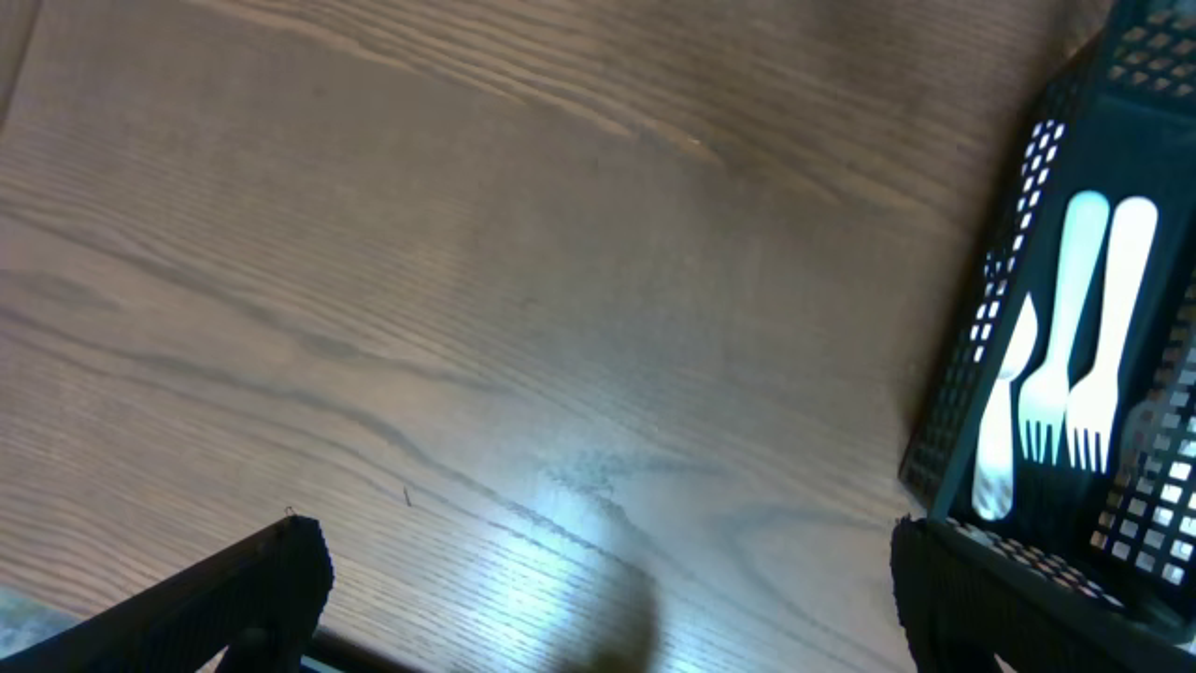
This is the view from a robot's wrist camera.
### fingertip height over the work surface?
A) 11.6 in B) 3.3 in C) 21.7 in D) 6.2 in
A) 11.6 in

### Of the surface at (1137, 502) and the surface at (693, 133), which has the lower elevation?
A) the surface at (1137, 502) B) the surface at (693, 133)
B) the surface at (693, 133)

